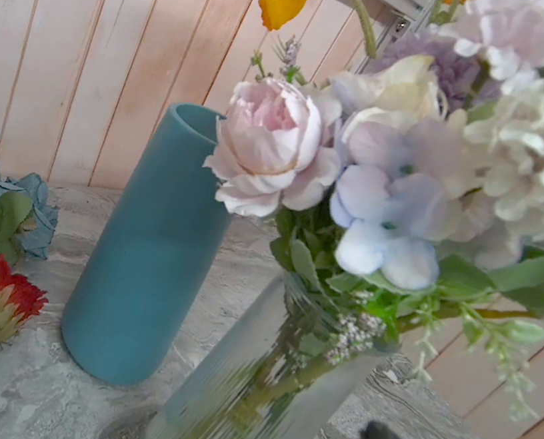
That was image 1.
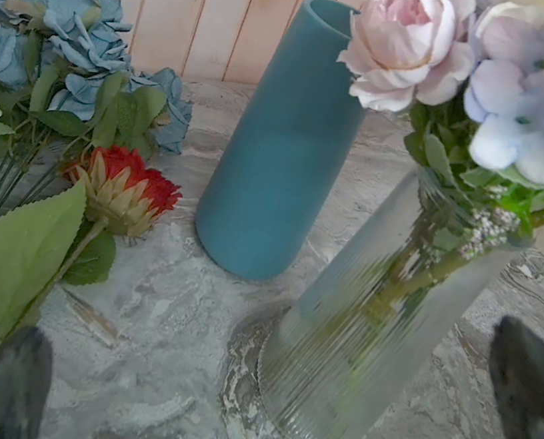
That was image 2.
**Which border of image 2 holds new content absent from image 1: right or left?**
left

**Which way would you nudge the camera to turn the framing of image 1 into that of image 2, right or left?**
left

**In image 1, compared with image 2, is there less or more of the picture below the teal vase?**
less

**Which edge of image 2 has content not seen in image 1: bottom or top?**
bottom

